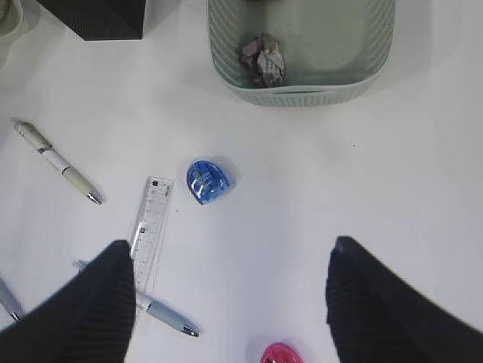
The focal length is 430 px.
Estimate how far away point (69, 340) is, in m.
0.075
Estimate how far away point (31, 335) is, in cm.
7.4
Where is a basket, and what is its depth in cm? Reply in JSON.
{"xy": [331, 19], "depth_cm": 44.5}
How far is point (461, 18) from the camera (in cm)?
42.2
